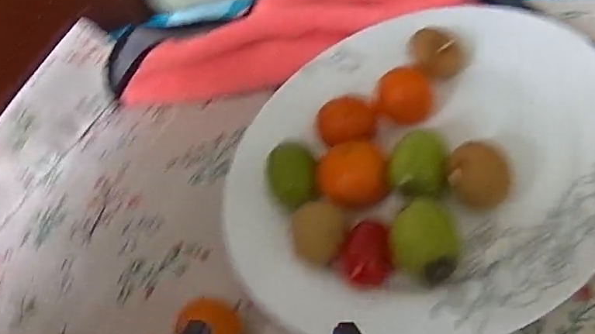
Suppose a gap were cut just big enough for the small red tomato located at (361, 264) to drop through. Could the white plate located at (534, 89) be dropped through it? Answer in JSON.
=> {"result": "no"}
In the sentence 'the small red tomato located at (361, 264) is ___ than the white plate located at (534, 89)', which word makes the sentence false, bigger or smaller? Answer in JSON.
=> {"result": "bigger"}
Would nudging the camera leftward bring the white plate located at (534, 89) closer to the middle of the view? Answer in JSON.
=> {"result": "no"}
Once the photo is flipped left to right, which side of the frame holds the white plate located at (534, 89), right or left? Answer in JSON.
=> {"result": "left"}
